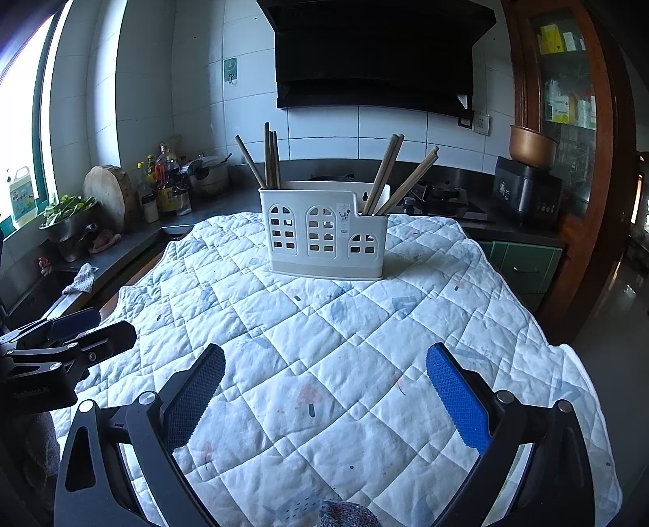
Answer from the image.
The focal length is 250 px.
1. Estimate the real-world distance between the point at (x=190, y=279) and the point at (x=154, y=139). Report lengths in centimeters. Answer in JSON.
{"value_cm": 101.6}
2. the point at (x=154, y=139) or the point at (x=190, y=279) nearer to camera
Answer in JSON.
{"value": "point at (x=190, y=279)"}
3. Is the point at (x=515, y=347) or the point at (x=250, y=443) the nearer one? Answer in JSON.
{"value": "point at (x=250, y=443)"}
